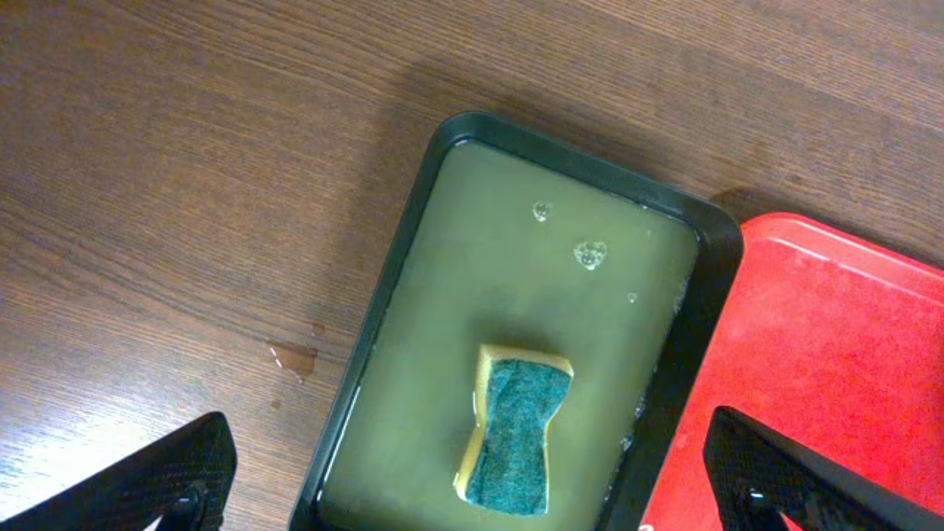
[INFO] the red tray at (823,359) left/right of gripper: Right.
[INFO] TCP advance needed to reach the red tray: 18.8 centimeters.
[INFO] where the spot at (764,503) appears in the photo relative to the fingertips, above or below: Below.
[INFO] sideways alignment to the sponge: 2.9 centimeters to the right.
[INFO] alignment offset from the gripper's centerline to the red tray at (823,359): 23.5 centimeters to the right / 12.3 centimeters down.
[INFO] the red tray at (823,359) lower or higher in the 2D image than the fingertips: Higher.
